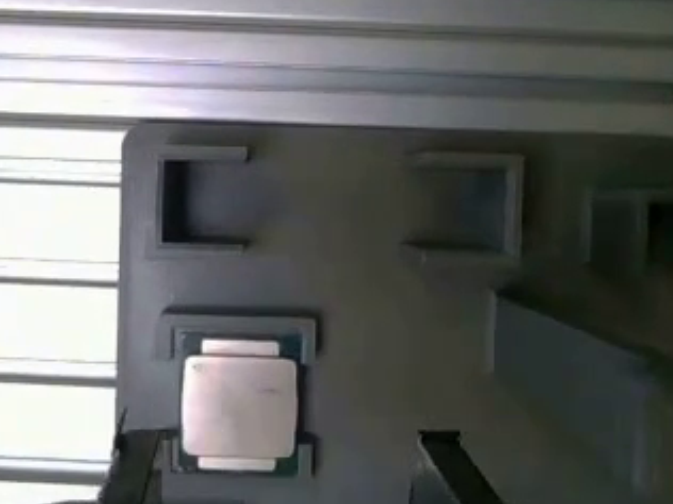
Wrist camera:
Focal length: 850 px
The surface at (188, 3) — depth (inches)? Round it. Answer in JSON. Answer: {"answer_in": 12}
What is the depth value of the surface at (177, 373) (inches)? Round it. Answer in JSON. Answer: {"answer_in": 13}
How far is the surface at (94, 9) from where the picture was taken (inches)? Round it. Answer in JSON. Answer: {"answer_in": 12}
